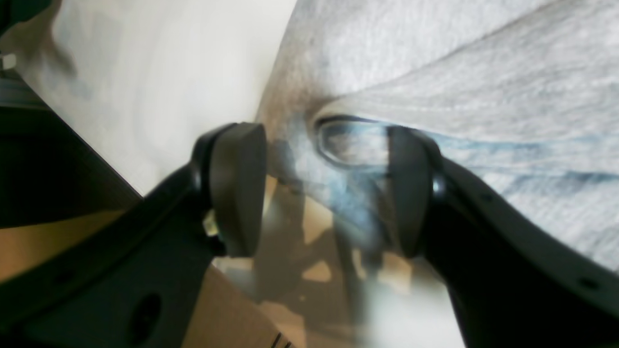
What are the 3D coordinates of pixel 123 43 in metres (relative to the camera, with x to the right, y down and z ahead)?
(-0.151, -0.107, 0.258)

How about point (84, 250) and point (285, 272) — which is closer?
point (84, 250)

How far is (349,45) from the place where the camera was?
0.410 ft

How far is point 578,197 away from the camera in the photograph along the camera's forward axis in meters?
0.101

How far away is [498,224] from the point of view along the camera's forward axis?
6.3 centimetres

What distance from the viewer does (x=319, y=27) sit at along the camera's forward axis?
0.433ft

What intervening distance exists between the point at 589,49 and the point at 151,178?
0.862 feet

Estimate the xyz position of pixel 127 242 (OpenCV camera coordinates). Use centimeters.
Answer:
(-3.7, 1.4, 6.5)

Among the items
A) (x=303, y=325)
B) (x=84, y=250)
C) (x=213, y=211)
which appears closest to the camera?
(x=84, y=250)

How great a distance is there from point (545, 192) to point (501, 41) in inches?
2.19

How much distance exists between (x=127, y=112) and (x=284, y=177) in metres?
0.174

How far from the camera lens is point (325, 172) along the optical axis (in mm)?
147

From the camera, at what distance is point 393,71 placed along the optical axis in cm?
12.5

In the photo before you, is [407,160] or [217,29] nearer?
[407,160]

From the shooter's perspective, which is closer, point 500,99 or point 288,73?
point 500,99

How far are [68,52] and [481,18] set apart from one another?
36.2 centimetres

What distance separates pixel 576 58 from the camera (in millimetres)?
91

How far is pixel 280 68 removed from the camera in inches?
5.70

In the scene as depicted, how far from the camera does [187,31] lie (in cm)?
21.7

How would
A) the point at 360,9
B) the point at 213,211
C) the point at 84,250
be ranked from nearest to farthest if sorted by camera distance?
the point at 84,250 < the point at 213,211 < the point at 360,9

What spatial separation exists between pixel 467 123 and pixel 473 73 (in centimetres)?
2.2

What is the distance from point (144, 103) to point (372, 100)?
0.651 ft

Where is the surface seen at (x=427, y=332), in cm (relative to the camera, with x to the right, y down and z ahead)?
(5.5, 7.3, 14.0)
